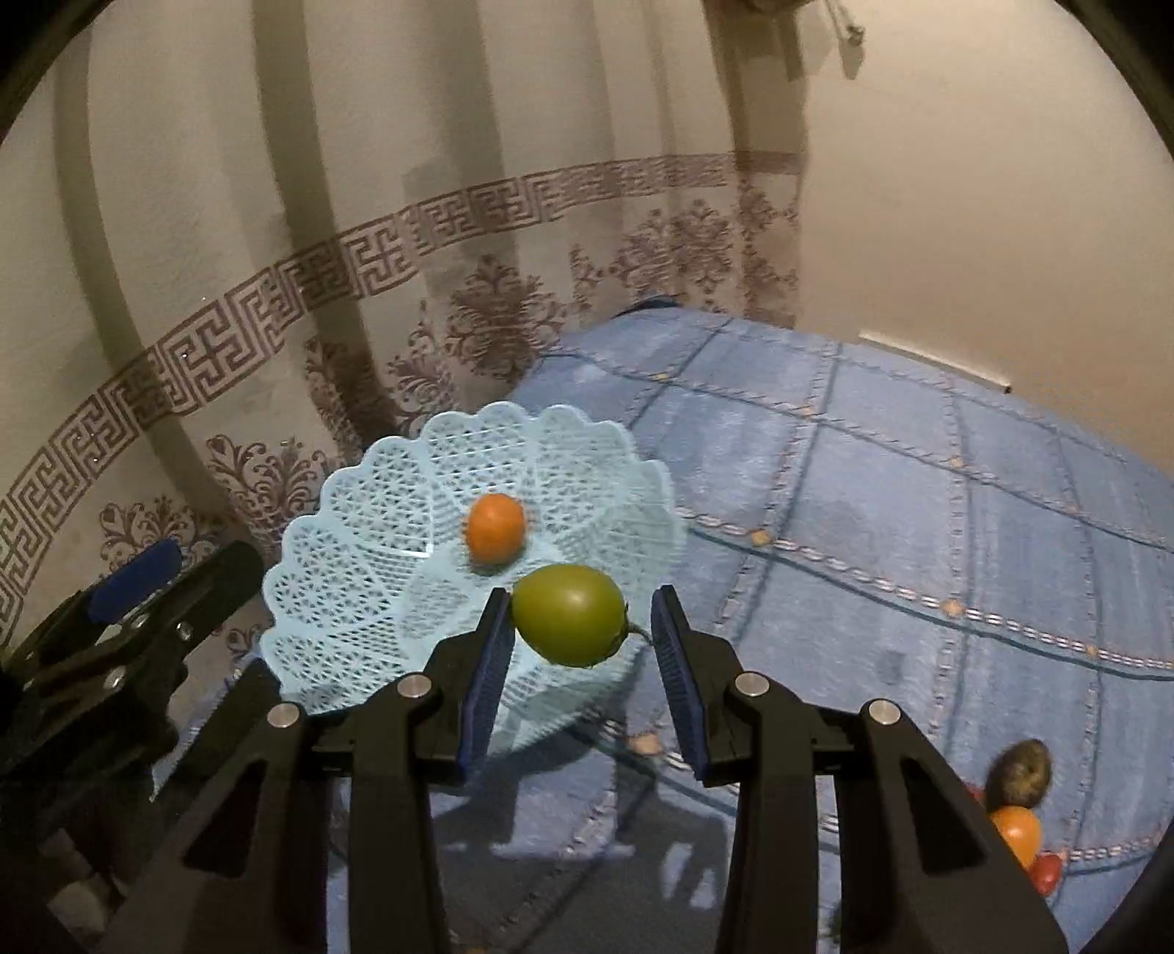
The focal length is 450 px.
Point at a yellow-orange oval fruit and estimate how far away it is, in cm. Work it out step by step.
Pixel: (495, 528)
Endpoints: (495, 493), (495, 565)
Span in pixels = 565 - 493 = 72 px
True span: about 4.0 cm
Depth = focal length * true span / span in pixels = 450 * 4.0 / 72 = 25.0 cm
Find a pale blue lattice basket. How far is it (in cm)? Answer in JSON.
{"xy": [373, 581], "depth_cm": 24.8}
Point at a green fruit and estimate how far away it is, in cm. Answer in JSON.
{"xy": [569, 607], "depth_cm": 10.7}
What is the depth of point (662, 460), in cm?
29.8
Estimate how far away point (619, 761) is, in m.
0.170
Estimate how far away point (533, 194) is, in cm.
34.1
